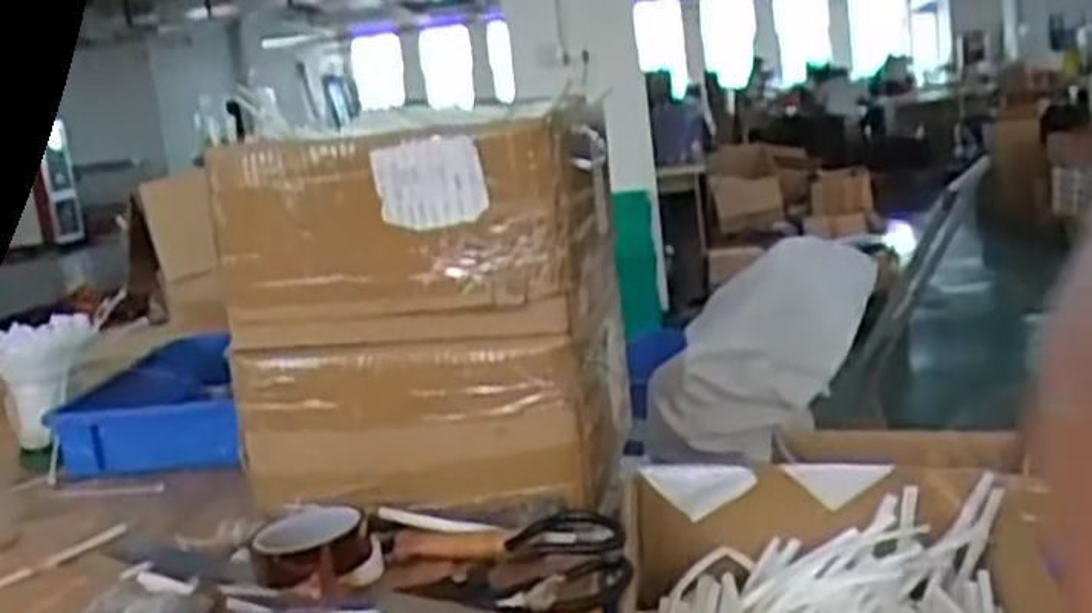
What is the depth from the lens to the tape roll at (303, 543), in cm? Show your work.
Edges: (253, 566), (368, 538)
Actual span across the line of sight ≈ 9.8 cm
Span in pixels = √((368 − 253)² + (566 − 538)²) = 118 px
Focal length ≈ 1130 px
Depth = focal length × actual span / span in pixels = 1130 × 9.8 / 118 = 93.8 cm
